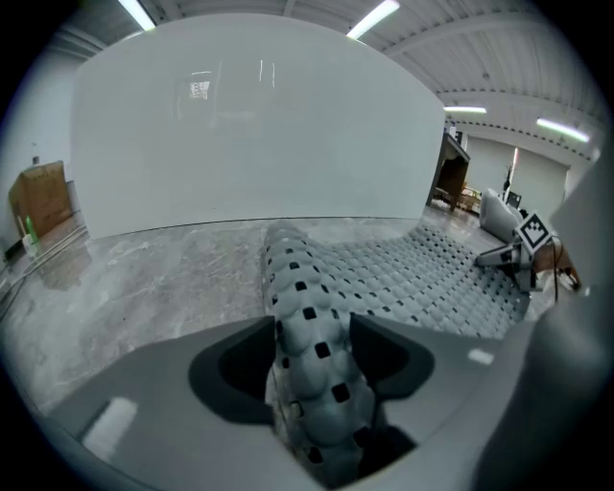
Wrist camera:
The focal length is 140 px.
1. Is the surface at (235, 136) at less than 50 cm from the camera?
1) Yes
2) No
1
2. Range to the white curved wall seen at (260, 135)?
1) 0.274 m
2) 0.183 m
1
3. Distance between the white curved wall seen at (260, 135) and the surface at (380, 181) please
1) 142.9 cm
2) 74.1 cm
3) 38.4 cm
3
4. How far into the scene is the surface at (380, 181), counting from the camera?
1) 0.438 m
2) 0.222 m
1
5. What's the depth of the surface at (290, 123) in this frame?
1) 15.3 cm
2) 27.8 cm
2
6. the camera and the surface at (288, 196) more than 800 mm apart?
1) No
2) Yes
1
